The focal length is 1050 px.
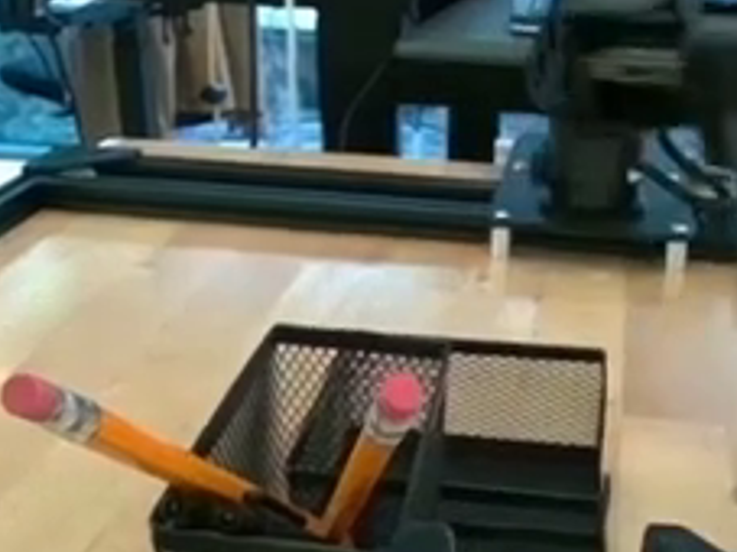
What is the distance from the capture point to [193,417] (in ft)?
1.54

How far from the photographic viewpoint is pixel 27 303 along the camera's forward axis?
58.0 cm

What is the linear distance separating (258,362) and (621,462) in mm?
199

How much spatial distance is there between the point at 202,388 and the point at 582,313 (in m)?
0.21

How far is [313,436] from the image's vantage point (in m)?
0.33

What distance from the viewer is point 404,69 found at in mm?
956

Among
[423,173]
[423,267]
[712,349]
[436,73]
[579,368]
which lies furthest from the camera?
[436,73]

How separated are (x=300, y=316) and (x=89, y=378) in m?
0.12

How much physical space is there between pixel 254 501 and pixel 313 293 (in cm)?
35.0

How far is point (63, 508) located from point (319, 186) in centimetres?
35.6

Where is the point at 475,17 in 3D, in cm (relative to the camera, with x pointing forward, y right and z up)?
(103.3, 10.5, 24.4)

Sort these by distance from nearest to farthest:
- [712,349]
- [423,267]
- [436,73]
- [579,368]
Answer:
[579,368] < [712,349] < [423,267] < [436,73]

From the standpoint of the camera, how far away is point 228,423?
0.27m

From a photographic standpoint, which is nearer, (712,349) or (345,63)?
(712,349)

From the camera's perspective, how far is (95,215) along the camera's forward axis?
708 mm

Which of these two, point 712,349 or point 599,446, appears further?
point 712,349

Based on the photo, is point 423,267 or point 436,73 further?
point 436,73

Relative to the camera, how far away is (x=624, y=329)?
545mm

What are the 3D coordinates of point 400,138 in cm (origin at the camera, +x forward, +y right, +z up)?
(99.3, 3.2, 12.5)

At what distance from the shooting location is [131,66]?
2.23m

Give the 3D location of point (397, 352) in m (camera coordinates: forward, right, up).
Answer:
(0.313, 0.009, -0.023)

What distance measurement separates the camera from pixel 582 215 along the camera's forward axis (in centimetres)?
64.6

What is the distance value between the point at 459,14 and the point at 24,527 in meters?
0.77
